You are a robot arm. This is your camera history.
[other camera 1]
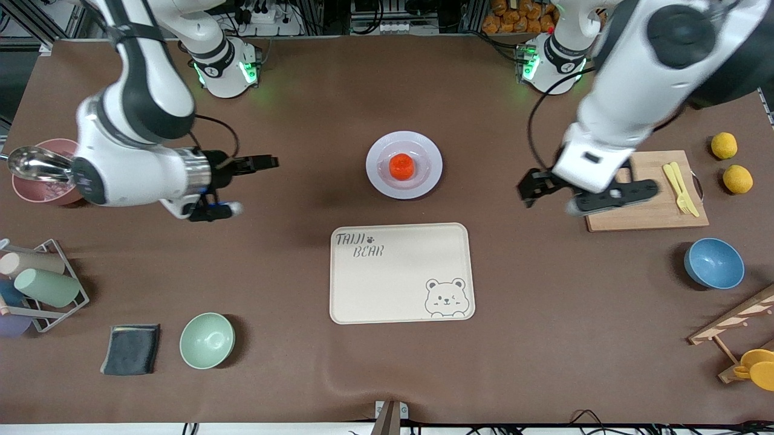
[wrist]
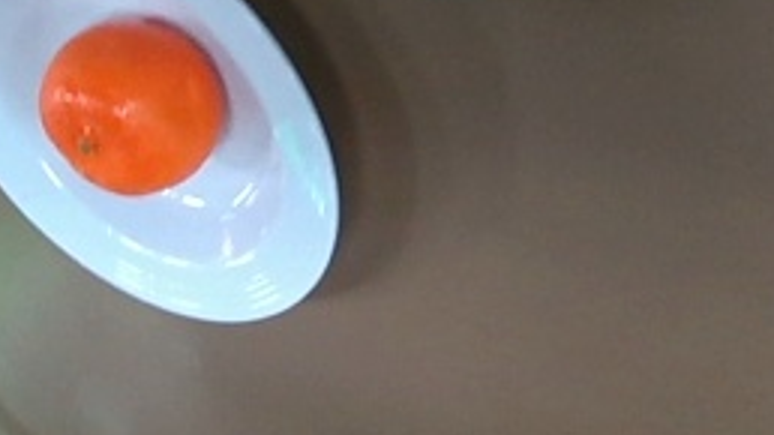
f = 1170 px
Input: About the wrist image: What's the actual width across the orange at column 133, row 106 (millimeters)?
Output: 74
